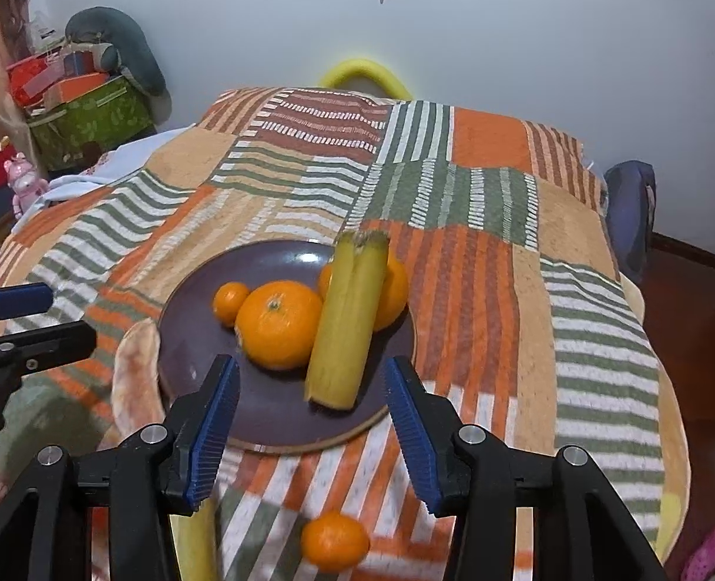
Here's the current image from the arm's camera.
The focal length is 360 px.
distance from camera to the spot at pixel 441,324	0.29 metres
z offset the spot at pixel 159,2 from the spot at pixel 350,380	0.77 metres
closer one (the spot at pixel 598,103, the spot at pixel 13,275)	The spot at pixel 13,275
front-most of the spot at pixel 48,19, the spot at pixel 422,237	The spot at pixel 422,237
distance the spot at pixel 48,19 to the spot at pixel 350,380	2.25 metres
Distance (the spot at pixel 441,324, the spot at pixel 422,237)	0.11 metres
